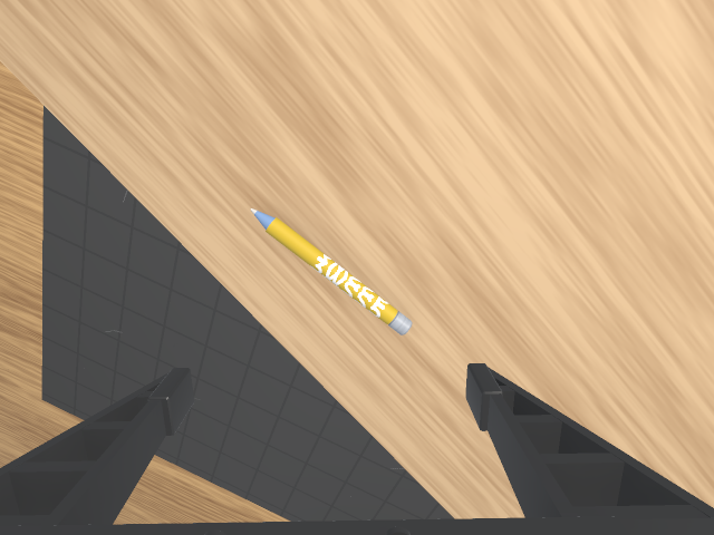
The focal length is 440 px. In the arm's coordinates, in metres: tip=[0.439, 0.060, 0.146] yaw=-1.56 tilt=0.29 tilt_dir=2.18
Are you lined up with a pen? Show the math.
Pen: pixel (334, 272)
Spot straight below the gripper: (387, 253)
Offset right in the image ≈ -0.030 m
Offset up in the image ≈ -0.011 m
Image right, in the arm's axes = (cos(yaw), sin(yaw)) = (cos(-1.56), sin(-1.56)) = (0.011, -1.000)
Image up, in the arm's axes = (-sin(yaw), cos(yaw)) = (1.000, 0.011)
Move = offset right × image right + offset up × image up = -0.030 × (0.011, -1.000) + (-0.011) × (1.000, 0.011) = (-0.011, 0.030) m
Goal = tip + move = (0.439, 0.060) + (-0.011, 0.030) = (0.428, 0.090) m
Distance to move = √((-0.011)² + 0.030²) = 0.032 m
Lined up (within 0.02 m)? 0.032 ≥ 0.02, so no
